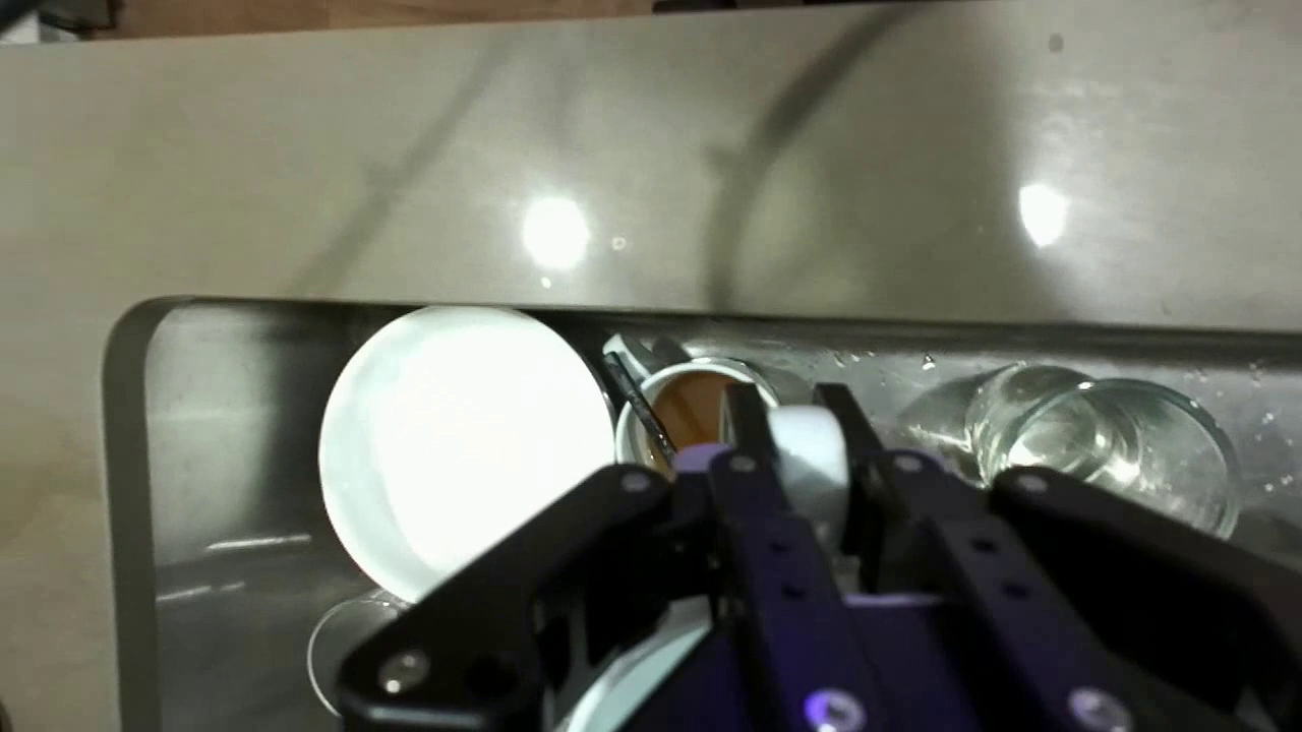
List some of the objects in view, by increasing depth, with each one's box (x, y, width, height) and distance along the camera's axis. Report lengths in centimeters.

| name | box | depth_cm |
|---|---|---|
| metal sink | [104, 300, 1198, 432] | 36.7 |
| white mug | [602, 334, 176, 133] | 38.5 |
| white plate | [318, 307, 295, 295] | 39.6 |

